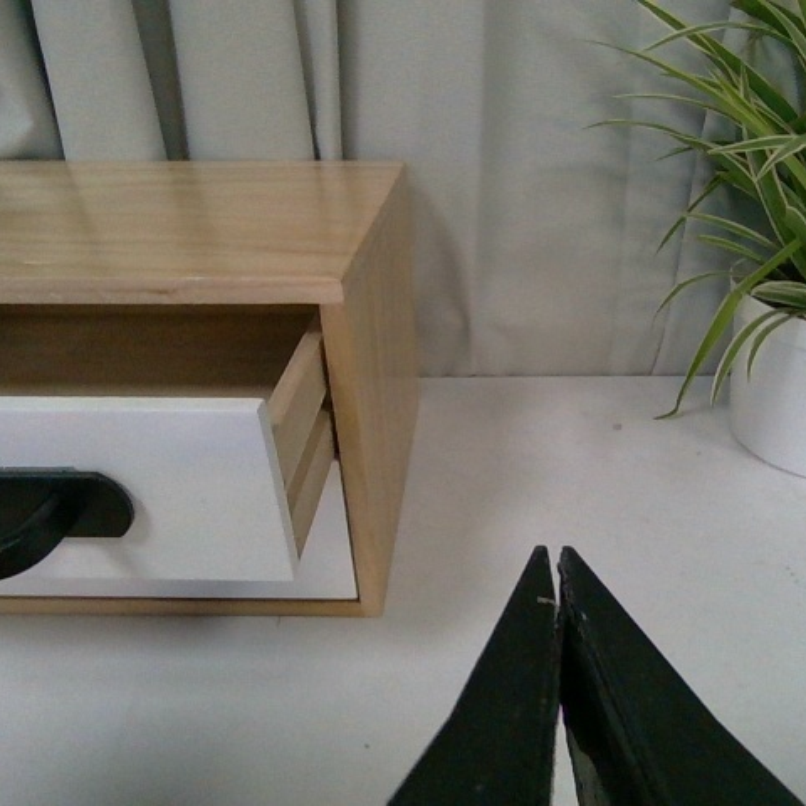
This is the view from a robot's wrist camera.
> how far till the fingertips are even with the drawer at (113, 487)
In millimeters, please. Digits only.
108
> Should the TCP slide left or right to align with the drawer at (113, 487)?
left
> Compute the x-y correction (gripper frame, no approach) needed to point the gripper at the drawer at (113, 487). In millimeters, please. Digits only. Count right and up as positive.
-136, -68
